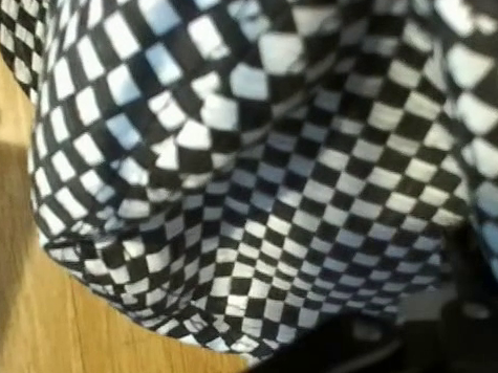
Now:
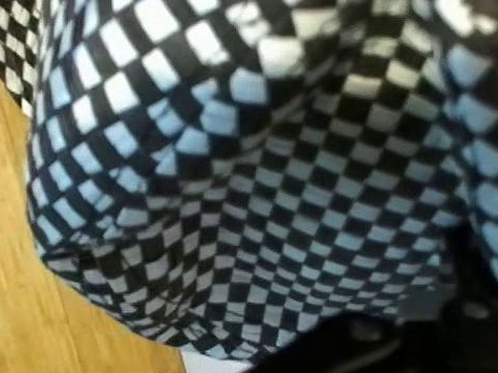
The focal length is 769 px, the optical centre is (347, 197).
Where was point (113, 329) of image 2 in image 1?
hidden
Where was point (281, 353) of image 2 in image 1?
on the gripper
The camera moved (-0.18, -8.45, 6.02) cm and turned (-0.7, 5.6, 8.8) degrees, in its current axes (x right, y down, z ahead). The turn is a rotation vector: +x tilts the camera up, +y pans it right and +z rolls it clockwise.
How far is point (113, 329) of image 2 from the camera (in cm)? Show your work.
Same point in image 1: hidden, so can't triangulate
Depth by eye ≈ 126.9 cm
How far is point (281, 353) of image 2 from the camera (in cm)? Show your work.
Same point in image 1: it moves with the camera, so can't triangulate
Depth by eye ≈ 11.6 cm
